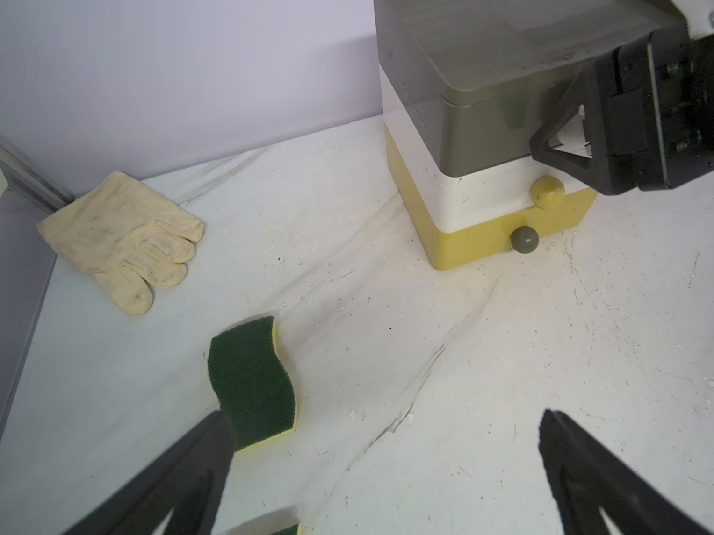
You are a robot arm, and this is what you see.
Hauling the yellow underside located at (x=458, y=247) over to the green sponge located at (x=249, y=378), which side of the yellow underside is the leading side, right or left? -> Left
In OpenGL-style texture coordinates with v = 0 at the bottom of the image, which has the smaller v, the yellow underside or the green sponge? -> The green sponge
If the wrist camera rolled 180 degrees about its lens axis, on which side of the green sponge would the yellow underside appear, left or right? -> Left
